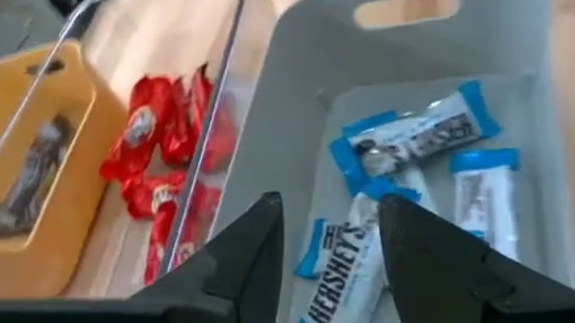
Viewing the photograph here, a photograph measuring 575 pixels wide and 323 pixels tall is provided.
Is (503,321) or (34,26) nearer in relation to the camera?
(503,321)

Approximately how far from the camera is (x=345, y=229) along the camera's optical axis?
21.9cm

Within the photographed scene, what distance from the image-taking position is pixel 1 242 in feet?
1.195

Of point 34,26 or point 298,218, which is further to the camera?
point 34,26

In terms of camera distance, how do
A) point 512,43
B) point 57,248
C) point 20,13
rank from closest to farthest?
1. point 512,43
2. point 57,248
3. point 20,13

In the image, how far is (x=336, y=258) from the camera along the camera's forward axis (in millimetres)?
218

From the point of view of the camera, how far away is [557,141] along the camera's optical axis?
169 millimetres

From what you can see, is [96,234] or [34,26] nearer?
[96,234]

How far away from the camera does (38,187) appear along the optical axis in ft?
1.156

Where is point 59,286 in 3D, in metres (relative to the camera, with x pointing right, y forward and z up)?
(-0.159, 0.303, -0.087)

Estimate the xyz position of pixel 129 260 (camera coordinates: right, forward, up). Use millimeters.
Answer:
(-110, 302, -69)

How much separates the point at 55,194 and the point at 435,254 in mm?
291

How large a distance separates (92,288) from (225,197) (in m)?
0.170

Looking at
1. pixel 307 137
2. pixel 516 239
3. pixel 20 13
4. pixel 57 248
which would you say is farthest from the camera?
pixel 20 13

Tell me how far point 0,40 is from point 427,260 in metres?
3.604

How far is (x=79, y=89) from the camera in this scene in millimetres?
376

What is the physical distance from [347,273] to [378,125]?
0.090m

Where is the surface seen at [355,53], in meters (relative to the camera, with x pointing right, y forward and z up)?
(0.043, 0.266, 0.069)

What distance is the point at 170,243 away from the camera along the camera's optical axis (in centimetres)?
16.3

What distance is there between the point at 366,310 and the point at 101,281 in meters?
0.194

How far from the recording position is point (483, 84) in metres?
0.252

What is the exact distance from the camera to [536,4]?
0.622ft

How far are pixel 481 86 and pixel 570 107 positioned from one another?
48 mm
